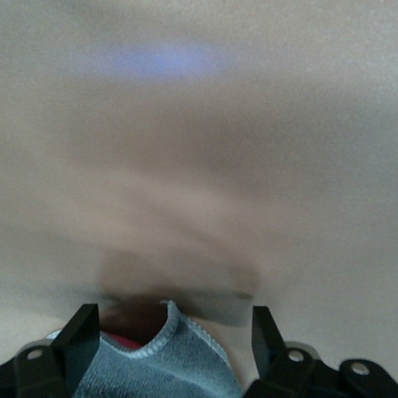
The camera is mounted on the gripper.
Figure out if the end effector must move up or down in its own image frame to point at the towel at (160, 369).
down
